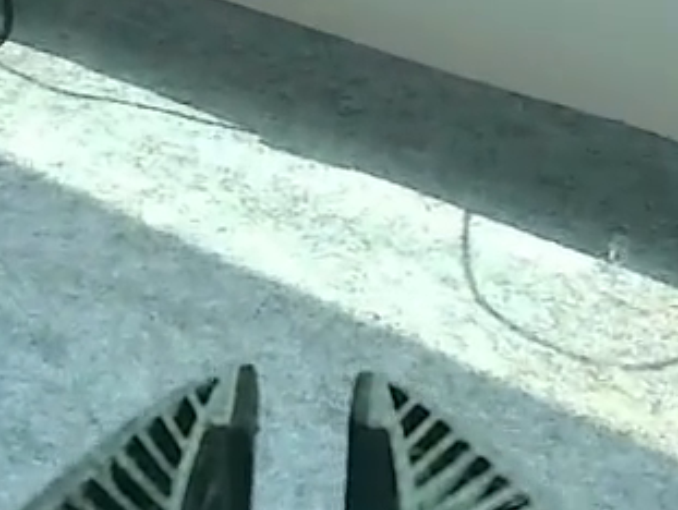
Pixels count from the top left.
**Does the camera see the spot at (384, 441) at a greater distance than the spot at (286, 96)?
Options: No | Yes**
No

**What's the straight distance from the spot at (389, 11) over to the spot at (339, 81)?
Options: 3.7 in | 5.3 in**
3.7 in

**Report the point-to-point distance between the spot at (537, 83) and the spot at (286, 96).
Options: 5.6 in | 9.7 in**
5.6 in

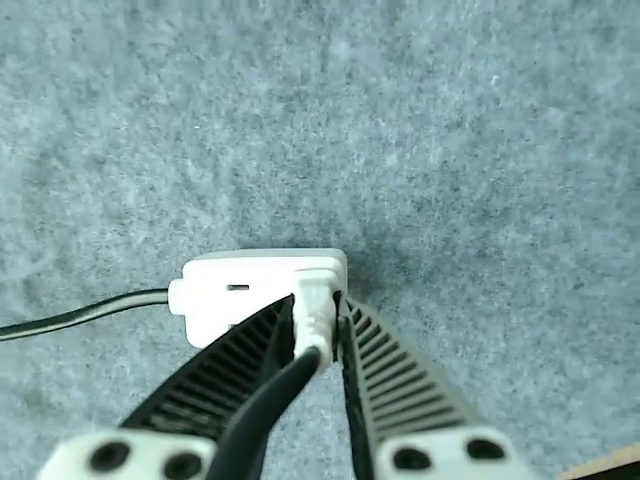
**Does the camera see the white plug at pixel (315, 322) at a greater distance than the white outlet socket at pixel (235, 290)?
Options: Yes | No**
No

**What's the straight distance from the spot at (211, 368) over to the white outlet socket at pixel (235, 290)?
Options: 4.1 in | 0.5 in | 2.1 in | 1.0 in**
2.1 in

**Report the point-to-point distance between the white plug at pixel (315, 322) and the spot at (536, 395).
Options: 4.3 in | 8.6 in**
4.3 in

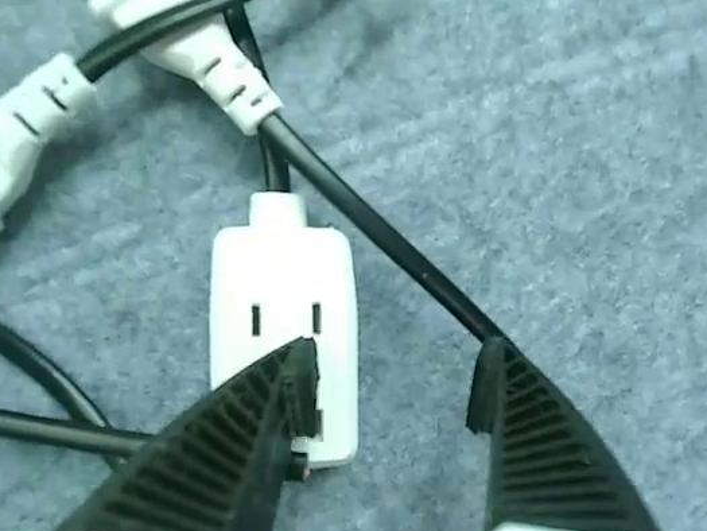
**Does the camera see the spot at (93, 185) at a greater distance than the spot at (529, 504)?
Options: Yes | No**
Yes

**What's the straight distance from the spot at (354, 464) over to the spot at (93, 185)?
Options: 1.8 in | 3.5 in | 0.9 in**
3.5 in

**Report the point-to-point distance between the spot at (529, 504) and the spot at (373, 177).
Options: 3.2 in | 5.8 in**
3.2 in

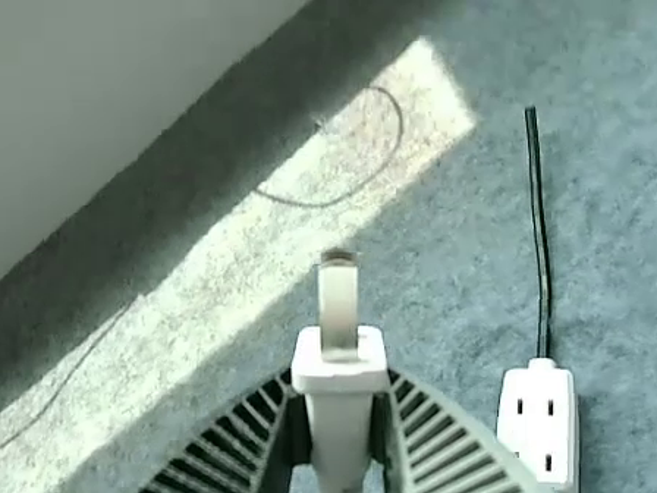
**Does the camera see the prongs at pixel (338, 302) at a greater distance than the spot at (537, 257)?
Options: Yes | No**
No

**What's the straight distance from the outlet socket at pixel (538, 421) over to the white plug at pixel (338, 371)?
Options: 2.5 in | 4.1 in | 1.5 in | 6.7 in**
6.7 in

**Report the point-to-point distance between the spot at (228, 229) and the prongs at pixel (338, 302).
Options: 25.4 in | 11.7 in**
11.7 in

